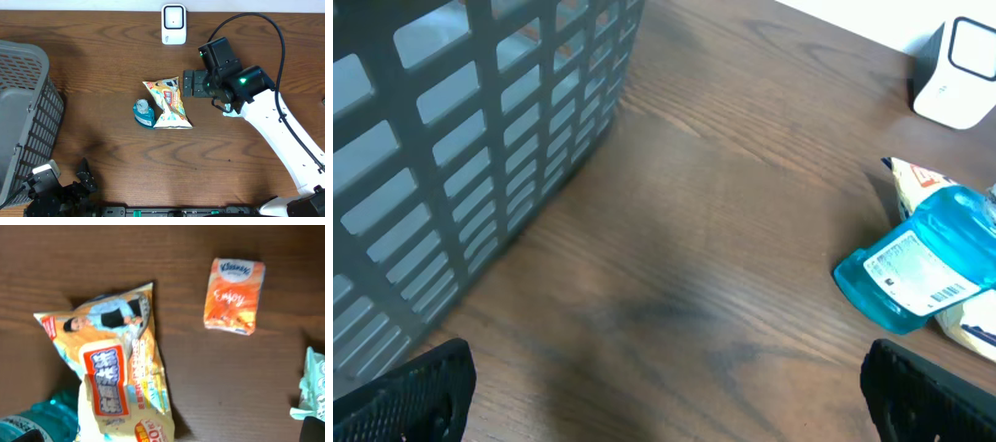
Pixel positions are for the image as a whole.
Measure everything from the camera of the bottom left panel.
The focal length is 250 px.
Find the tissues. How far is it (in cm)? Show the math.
Position in the image: (233, 285)
Endpoints: (227, 331), (239, 260)
Apparent span = sqrt((239 - 227)**2 + (331 - 260)**2) = 72 px
Physical span ~ 7.4 cm
Distance from the camera = focal length * physical span / apparent span = 250 * 7.4 / 72 = 25.7 cm
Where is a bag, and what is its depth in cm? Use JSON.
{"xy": [114, 380], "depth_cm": 26.3}
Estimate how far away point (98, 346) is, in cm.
24.5
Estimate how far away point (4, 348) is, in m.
0.33
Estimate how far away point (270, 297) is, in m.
0.28
